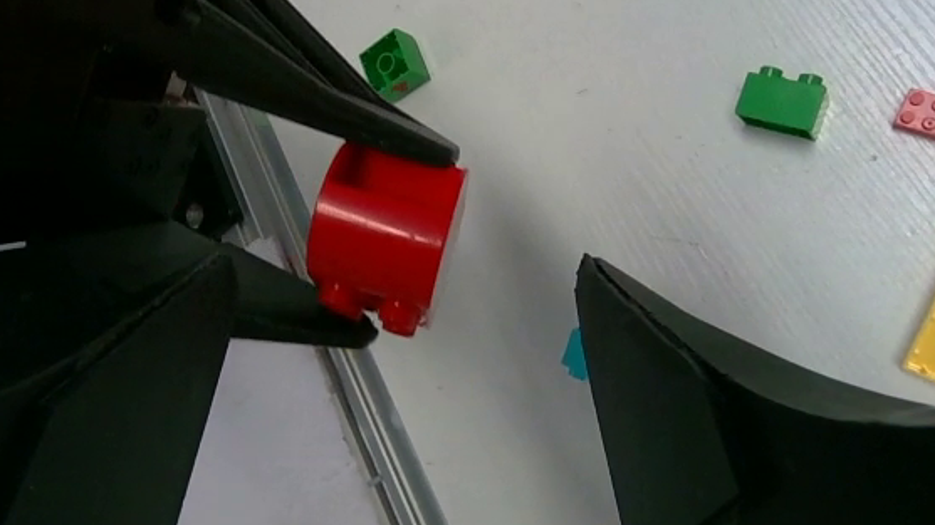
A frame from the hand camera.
Prompt: If the tiny red brick at pixel x=934, y=116 tows the green brick at pixel x=774, y=103 behind it, which way is the pair heading in the image, right or left?
Response: Right.

Prompt: With image rows numbered from the top starting at zero, is the row number of the small teal brick at pixel x=569, y=359 larger than that of the tiny red brick at pixel x=934, y=116?
Response: Yes.

Prompt: Were the green brick at pixel x=774, y=103 exchanged with an item placed at the very middle of the picture, in which direction, left or right, would the item be carried?
Response: Right.

Prompt: If the robot grabbed at the view's centre and missed the tiny red brick at pixel x=934, y=116, which way should the next attempt move, left or right?
Response: Right.

